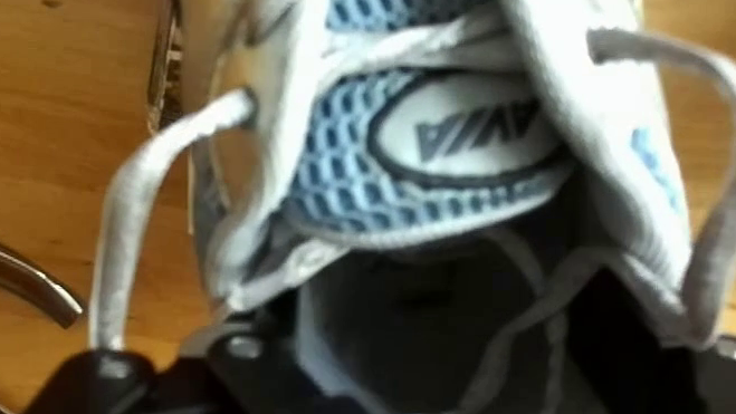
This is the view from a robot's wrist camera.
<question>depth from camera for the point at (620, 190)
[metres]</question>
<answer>~0.131 metres.</answer>
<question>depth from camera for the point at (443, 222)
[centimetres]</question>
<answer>~13.1 centimetres.</answer>
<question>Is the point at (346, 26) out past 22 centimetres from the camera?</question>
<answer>No.</answer>
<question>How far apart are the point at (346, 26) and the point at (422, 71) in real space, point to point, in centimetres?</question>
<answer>~1.4 centimetres.</answer>
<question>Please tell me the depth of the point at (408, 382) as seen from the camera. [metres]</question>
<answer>~0.175 metres.</answer>
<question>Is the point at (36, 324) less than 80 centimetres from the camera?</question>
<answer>Yes.</answer>
